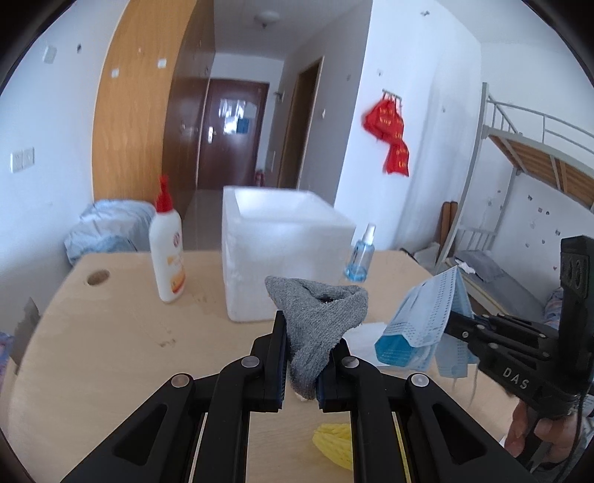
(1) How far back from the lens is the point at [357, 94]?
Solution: It's 126.6 cm away.
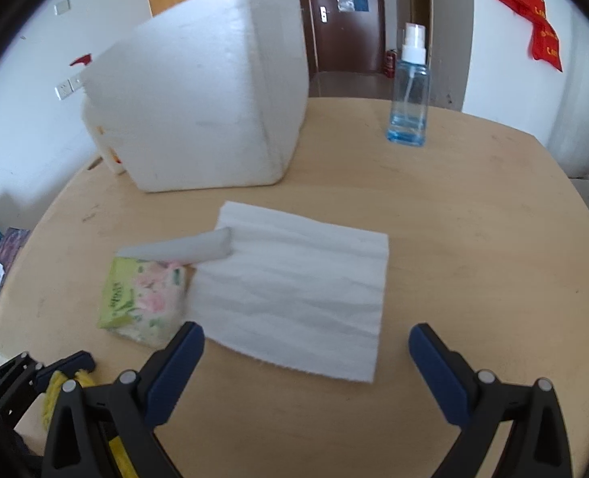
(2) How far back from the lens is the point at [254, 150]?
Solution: It's 17.1 cm away.
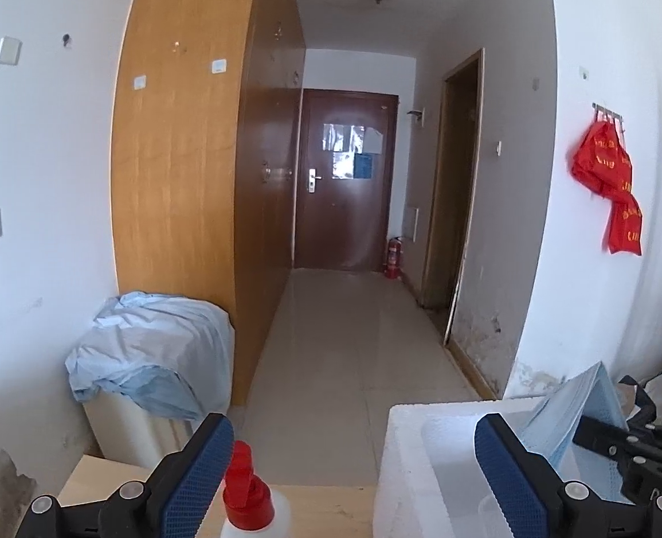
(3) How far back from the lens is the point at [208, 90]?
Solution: It's 122.1 cm away.
